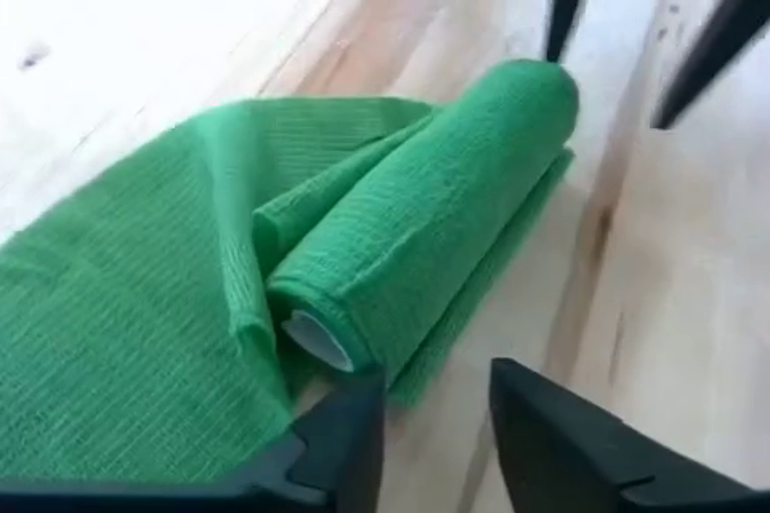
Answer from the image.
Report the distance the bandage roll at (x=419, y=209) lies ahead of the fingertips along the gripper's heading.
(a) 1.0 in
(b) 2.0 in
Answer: (a)
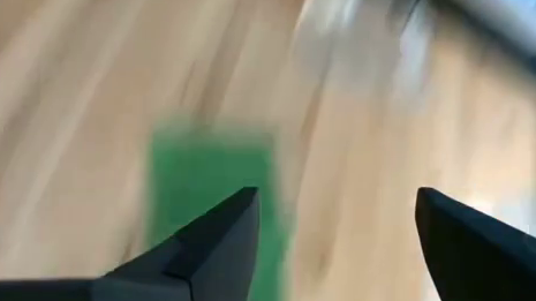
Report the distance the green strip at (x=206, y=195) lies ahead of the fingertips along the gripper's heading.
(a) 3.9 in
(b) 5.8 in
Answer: (b)
